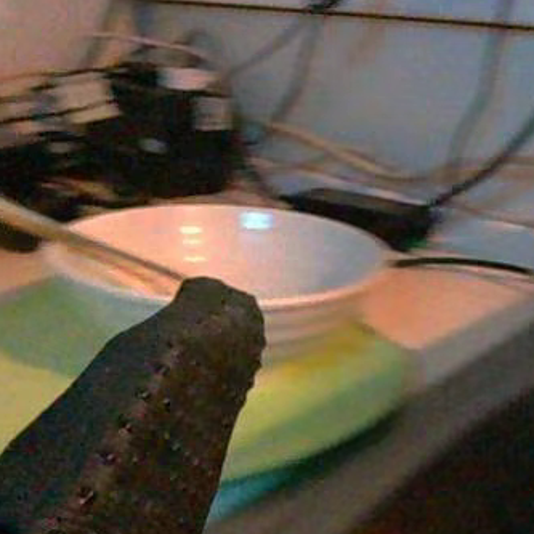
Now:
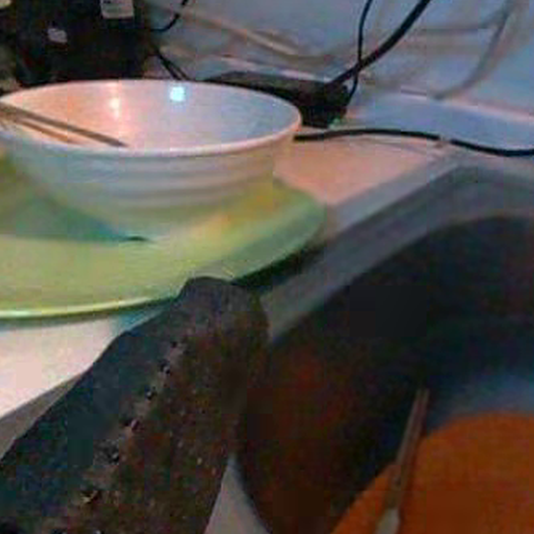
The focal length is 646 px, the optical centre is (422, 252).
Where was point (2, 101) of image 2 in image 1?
[72, 228]
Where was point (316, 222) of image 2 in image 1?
[398, 375]
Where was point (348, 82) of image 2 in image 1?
[437, 207]
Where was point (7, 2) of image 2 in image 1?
[115, 113]
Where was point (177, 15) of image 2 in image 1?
[270, 129]
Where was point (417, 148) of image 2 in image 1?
[509, 282]
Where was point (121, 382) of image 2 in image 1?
on the gripper
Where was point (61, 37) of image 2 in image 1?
[157, 148]
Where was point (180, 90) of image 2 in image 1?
[258, 217]
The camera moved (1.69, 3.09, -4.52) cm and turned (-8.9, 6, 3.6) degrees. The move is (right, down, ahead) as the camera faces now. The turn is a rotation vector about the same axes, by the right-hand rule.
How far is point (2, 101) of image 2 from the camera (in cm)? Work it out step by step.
Same point in image 1: (72, 228)
Lens distortion: small
Corrected for the turn = (72, 228) rotated by (8.9, -6, -3.6) degrees = (-32, 147)
Disparity in y = 147 − 101 = 46 px
Pixels from centre = 147 − 252 = -105 px
Depth = (focal length × move down − pixels from centre × move ahead) / disparity = (646 × 3.09 − (-105) × (-4.52)) / 46 = (1996.14 − 474.6) / 46 = 1521.54 / 46 = 33.1 cm
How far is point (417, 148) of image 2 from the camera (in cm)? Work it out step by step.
Same point in image 1: (509, 282)
Lens distortion: small
Corrected for the turn = (509, 282) rotated by (8.9, -6, -3.6) degrees = (440, 178)
Disparity in y = 178 − 148 = 30 px
Pixels from centre = 178 − 252 = -74 px
Depth = (focal length × move down − pixels from centre × move ahead) / disparity = (646 × 3.09 − (-74) × (-4.52)) / 30 = (1996.14 − 334.48) / 30 = 1661.66 / 30 = 55.4 cm
